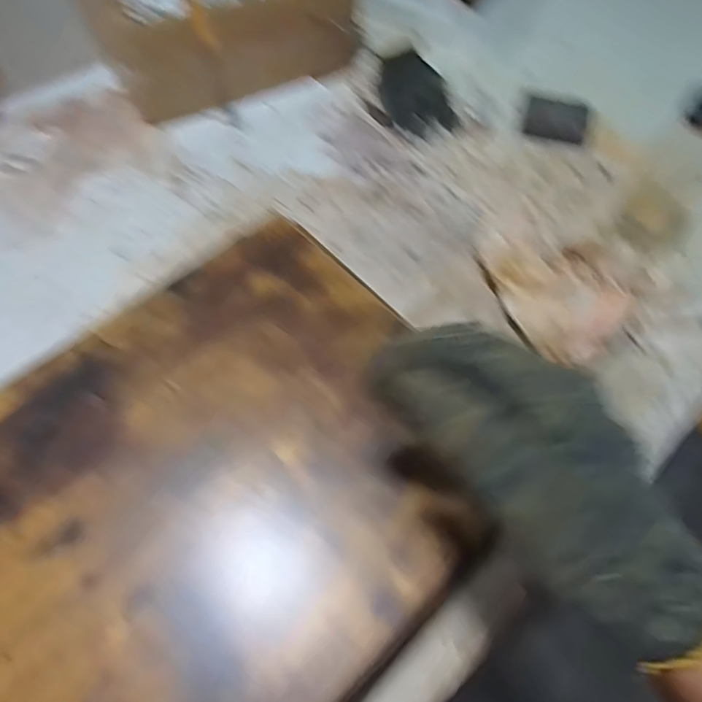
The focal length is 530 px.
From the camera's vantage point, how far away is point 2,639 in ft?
0.903

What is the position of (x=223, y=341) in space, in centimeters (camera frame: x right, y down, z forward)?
(-8.9, -0.7, 36.7)

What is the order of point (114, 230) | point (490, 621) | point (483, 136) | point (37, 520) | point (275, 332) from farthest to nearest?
point (483, 136)
point (114, 230)
point (490, 621)
point (275, 332)
point (37, 520)

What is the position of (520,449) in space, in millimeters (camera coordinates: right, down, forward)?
(57, 33, 177)

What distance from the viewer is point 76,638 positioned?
0.920 ft

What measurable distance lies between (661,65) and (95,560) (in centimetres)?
101.1

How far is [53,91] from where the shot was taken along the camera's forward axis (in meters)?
0.711

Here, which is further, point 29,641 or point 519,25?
point 519,25

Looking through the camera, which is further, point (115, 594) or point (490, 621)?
point (490, 621)

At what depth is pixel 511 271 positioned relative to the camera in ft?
1.799

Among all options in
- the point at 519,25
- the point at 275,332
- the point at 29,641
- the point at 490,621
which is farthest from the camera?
the point at 519,25

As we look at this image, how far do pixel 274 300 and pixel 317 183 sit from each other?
30.3 cm

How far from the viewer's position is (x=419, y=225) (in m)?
0.626

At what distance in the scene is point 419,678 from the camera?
398mm

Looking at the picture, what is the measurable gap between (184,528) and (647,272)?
21.29 inches

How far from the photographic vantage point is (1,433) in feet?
1.082

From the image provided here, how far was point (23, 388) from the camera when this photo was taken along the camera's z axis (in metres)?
0.345

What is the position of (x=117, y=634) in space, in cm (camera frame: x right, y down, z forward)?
(-12.5, 15.1, 28.2)

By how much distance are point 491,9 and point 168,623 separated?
3.113ft

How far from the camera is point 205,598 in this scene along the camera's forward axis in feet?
0.954

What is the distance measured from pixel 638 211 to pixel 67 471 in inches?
24.88

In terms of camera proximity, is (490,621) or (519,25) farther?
(519,25)

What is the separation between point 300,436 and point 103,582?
0.447 ft
